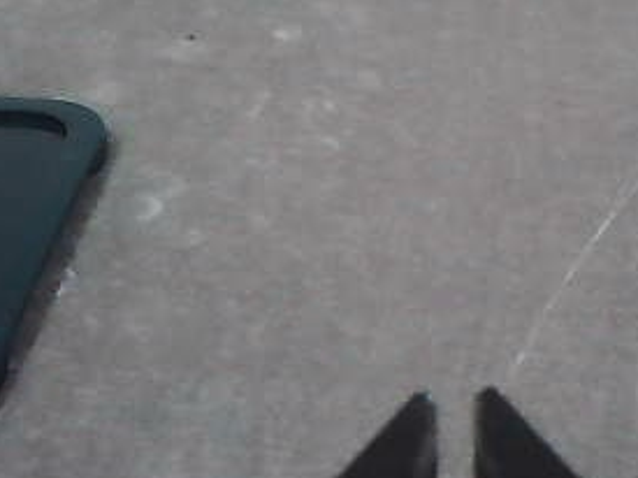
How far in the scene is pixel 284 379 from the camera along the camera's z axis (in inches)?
11.51

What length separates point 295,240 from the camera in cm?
34.3

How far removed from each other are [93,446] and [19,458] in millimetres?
17

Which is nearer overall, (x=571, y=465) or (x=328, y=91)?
(x=571, y=465)

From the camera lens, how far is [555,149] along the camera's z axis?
1.285ft

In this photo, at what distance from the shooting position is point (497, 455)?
0.341 ft

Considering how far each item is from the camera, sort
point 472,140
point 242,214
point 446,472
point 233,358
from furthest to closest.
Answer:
1. point 472,140
2. point 242,214
3. point 233,358
4. point 446,472

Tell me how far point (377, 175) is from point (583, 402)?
4.84 inches

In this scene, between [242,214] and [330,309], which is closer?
[330,309]

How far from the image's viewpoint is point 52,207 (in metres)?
0.34

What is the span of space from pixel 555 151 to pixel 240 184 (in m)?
0.12

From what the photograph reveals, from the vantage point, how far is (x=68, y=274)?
0.33 metres

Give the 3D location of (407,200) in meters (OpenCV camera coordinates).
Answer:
(0.030, -0.013, 0.362)

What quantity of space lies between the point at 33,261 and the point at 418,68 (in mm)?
189

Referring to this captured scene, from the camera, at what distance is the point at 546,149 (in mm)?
391

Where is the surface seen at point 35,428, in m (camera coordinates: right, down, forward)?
(-0.070, 0.047, 0.278)

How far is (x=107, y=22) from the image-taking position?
0.46 meters

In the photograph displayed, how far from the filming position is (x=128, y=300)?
1.040 feet

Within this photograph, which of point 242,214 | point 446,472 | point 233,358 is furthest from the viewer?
point 242,214

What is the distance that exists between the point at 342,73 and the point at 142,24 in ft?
0.30

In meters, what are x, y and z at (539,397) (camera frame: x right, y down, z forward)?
(0.061, 0.044, 0.288)

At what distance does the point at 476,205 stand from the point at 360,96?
83 millimetres
